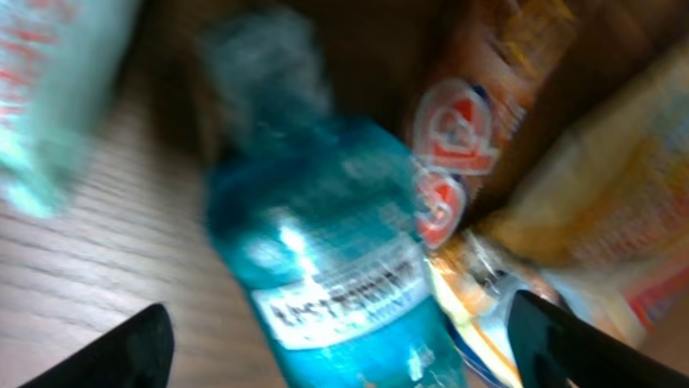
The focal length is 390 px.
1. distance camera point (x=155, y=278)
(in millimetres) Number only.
143
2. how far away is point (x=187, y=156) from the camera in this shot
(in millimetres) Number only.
134
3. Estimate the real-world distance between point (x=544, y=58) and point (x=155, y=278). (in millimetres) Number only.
167
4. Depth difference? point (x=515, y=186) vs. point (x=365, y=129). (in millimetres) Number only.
78
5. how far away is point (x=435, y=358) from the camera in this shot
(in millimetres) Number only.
153
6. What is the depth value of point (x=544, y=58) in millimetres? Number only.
143
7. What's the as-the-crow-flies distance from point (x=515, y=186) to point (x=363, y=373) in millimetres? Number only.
116
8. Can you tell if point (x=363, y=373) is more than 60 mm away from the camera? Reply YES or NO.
YES
